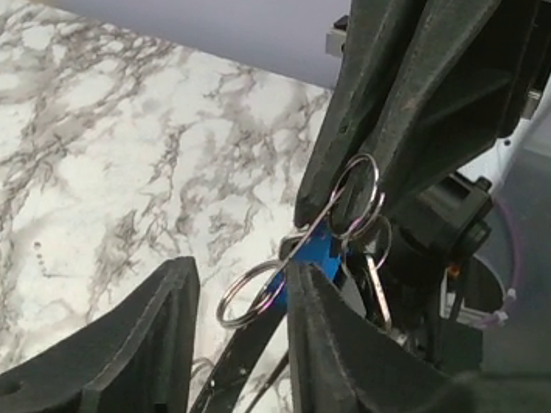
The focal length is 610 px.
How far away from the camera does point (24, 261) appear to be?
21.75 inches

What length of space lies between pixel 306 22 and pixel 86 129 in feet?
1.034

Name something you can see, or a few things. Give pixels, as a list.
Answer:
- blue-headed key [315,258]

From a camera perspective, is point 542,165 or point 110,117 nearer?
point 110,117

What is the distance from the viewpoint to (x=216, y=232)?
2.026 feet

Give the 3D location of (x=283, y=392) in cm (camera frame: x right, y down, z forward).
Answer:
(0.6, 15.7, 51.8)

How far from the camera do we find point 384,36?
0.539ft

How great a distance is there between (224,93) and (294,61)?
126mm

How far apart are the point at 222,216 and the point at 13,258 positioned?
205 millimetres

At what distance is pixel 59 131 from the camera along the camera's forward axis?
67.0cm

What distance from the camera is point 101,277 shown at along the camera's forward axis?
557 millimetres

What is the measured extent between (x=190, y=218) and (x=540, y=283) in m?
0.378

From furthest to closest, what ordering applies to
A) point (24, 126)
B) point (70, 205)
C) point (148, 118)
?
point (148, 118) > point (24, 126) > point (70, 205)

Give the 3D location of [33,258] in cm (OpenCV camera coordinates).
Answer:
(-22.3, 4.8, 55.6)

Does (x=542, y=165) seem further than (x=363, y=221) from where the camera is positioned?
Yes

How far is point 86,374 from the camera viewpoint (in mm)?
79

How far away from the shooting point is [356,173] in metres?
0.160

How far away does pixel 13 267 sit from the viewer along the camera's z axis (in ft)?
1.790
